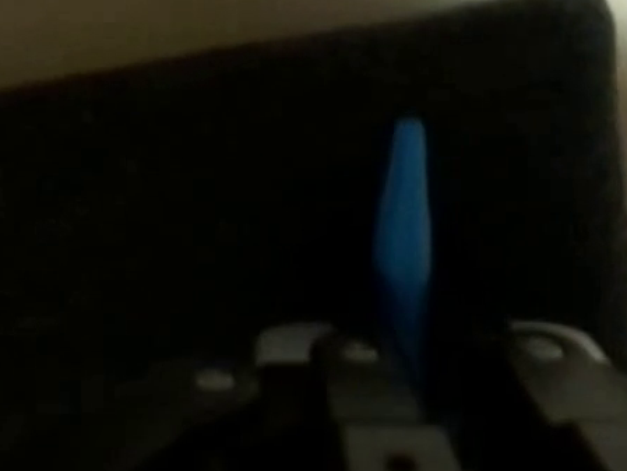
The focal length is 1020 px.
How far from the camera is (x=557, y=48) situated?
0.566 feet

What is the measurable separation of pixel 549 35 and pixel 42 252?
92 millimetres

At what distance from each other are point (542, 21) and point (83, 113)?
7.7 cm

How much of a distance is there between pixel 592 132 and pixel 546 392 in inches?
2.67

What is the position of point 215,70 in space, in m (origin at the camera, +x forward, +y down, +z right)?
(0.170, -0.028, -0.017)

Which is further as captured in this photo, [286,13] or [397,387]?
[286,13]

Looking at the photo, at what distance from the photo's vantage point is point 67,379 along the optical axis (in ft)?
0.581

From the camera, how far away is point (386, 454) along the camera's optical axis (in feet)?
0.332

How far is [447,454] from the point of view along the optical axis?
0.336 ft

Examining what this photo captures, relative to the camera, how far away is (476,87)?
0.562 feet

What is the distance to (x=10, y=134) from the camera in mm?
167

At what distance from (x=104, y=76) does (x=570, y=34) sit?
78mm

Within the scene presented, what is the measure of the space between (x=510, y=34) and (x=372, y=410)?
81 millimetres

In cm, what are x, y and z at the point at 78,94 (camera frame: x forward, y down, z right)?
(16.8, -2.4, -3.9)

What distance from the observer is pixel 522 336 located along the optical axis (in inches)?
5.34

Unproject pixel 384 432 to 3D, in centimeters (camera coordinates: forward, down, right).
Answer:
(10.5, 2.0, 0.7)

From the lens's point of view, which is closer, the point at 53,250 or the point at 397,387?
the point at 397,387

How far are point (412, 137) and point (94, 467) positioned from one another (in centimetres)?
8.2

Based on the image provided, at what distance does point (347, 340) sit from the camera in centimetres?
13.3

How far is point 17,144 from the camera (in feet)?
0.550
